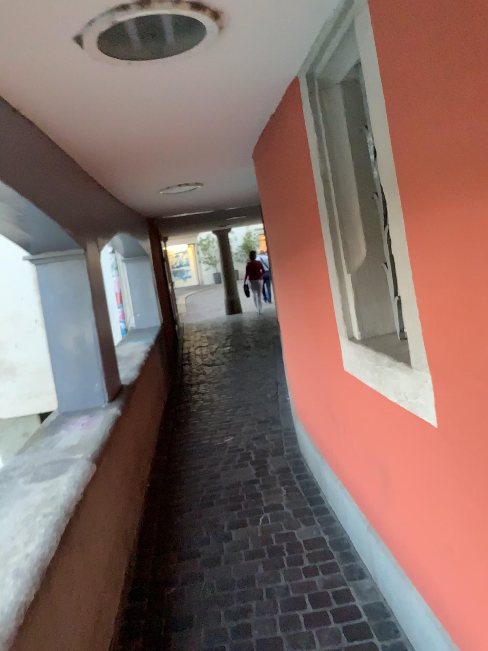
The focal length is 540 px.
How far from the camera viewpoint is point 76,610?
161 cm

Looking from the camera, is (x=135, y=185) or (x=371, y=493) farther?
(x=135, y=185)

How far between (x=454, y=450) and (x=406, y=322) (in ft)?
1.19

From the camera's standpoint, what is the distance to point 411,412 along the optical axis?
1538 mm

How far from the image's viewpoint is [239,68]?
1.86 m

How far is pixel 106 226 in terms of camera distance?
3.75 meters

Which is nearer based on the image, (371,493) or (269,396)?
(371,493)

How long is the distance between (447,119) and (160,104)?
4.53ft

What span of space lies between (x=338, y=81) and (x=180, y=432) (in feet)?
9.97

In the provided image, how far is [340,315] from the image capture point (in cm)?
220

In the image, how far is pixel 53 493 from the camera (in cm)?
187

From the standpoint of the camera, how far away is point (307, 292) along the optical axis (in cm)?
274

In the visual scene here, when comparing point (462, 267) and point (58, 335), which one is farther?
point (58, 335)

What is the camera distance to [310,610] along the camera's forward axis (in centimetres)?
201

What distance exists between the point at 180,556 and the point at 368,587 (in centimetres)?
85

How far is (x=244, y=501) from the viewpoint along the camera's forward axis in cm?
294

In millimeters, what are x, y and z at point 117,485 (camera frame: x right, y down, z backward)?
(-557, 740, -2408)

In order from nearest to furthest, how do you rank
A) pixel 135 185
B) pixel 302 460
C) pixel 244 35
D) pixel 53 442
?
pixel 244 35
pixel 53 442
pixel 302 460
pixel 135 185

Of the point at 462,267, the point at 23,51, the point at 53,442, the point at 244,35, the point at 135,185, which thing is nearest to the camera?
the point at 462,267

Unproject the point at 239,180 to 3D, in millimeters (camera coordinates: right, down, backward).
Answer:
(-32, -1137, -4496)

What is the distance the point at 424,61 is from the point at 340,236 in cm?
106

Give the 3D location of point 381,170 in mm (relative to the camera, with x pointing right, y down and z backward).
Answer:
(346, -370, -1361)

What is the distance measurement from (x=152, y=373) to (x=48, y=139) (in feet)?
7.41
